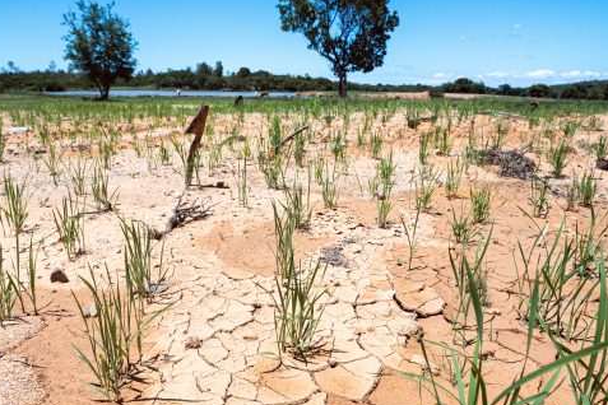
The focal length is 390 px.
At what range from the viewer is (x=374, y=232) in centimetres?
332

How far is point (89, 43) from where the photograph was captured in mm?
31755

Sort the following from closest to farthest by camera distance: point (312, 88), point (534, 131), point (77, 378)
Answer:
point (77, 378)
point (534, 131)
point (312, 88)

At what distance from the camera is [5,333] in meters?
1.74

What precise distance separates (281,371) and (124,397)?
669 millimetres

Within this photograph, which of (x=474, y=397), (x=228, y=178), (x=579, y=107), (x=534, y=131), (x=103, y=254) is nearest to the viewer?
(x=474, y=397)

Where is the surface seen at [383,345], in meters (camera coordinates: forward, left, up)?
(1.94, -0.38, -0.71)

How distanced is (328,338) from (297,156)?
355cm

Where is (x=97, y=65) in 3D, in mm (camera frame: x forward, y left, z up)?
(32262, 17810, 11766)

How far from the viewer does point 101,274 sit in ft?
7.85

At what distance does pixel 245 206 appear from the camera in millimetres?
3779

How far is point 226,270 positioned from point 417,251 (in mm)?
1426

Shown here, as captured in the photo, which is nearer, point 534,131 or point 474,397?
point 474,397

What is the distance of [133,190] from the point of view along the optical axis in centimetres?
428

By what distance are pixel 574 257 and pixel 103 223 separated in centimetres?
352

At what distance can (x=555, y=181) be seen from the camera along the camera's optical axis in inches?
214

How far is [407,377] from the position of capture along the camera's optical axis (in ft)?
5.69

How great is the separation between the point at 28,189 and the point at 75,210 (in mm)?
1209

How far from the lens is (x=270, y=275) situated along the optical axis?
253 cm

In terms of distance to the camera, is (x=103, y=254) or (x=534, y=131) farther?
(x=534, y=131)

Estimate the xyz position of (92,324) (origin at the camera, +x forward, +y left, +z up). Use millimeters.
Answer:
(1863, 1083, -623)

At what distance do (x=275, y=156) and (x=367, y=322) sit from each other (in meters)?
3.13

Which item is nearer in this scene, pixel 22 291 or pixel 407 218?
pixel 22 291
